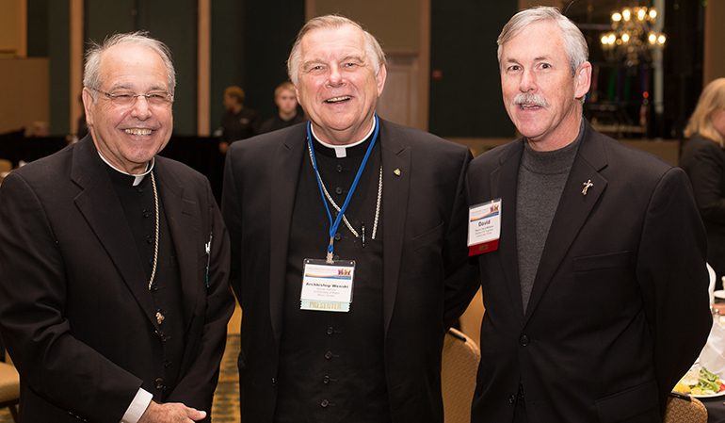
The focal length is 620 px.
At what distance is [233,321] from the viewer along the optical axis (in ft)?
18.6

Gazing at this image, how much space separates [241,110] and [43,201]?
26.5ft

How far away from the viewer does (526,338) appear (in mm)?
1842

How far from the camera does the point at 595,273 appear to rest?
178 cm

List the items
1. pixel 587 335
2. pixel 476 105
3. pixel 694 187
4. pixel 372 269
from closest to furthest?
1. pixel 587 335
2. pixel 372 269
3. pixel 694 187
4. pixel 476 105

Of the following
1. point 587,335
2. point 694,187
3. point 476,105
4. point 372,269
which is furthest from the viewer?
point 476,105

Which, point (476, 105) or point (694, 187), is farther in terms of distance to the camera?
point (476, 105)

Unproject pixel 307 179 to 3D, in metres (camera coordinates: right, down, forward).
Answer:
(-0.20, -0.12, 2.28)

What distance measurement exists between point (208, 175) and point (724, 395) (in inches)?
317

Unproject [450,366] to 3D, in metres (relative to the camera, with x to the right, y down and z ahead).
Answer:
(0.39, 0.68, 2.73)

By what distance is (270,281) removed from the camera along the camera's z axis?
82.1 inches

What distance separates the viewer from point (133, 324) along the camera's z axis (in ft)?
6.02

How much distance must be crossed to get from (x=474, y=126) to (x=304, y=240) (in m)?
11.0

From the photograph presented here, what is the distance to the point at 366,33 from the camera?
2227 millimetres

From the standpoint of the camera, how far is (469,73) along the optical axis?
495 inches

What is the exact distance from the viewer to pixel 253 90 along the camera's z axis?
12.5m

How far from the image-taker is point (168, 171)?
6.95 feet

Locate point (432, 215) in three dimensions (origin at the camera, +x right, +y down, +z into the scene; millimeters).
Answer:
(242, 13, 2146)

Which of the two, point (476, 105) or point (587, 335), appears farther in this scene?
point (476, 105)

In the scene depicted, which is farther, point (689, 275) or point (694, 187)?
point (694, 187)

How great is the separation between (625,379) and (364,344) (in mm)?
814

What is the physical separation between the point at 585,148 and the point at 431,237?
22.6 inches

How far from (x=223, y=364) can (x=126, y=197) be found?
9.98 feet
